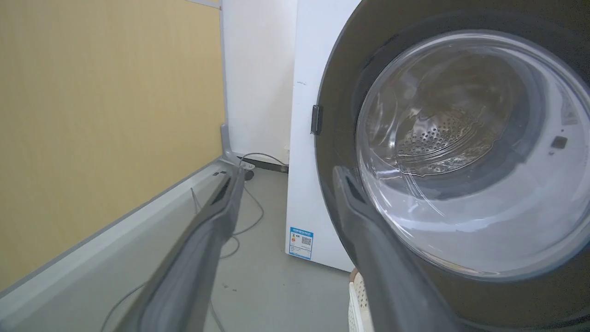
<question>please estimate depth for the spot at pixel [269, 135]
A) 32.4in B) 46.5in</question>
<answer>B) 46.5in</answer>
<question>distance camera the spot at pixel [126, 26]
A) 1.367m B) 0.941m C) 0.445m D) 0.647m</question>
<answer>D) 0.647m</answer>
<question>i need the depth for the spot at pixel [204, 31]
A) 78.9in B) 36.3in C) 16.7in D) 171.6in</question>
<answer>B) 36.3in</answer>
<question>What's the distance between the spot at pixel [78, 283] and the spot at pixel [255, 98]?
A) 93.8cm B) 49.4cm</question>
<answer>A) 93.8cm</answer>
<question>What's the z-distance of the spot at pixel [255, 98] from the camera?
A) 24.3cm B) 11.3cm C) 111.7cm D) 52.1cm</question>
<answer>C) 111.7cm</answer>
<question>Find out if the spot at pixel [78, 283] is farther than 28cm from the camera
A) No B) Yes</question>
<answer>B) Yes</answer>
